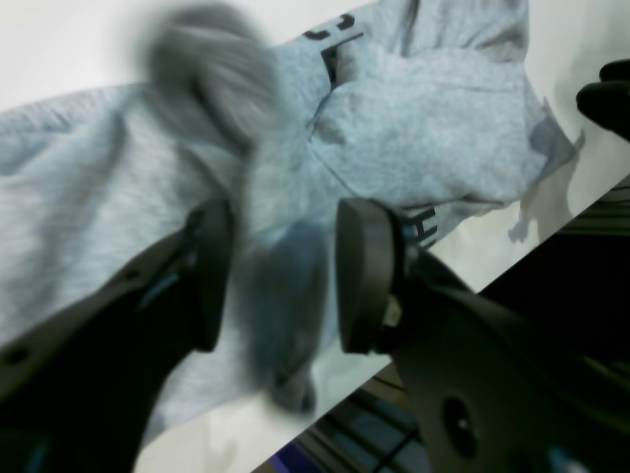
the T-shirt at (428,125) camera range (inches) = 7.9
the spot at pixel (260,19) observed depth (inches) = 7.4
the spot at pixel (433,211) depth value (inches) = 9.0
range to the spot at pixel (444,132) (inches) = 8.2
